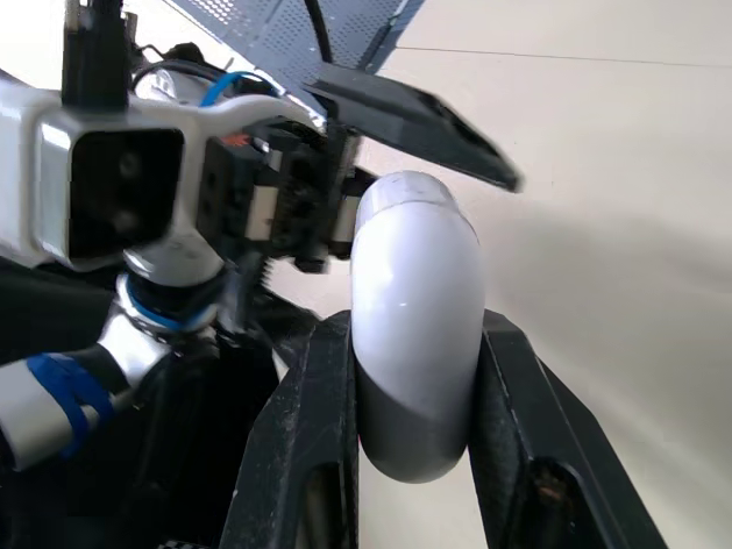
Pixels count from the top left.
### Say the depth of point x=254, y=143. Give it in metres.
0.153 metres

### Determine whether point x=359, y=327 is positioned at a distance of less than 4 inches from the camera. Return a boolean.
True

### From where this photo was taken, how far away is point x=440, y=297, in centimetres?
6.5 centimetres

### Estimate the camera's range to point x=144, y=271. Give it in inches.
10.6 inches

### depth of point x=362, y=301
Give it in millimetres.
70 millimetres

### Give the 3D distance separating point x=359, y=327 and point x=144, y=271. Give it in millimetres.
237 millimetres

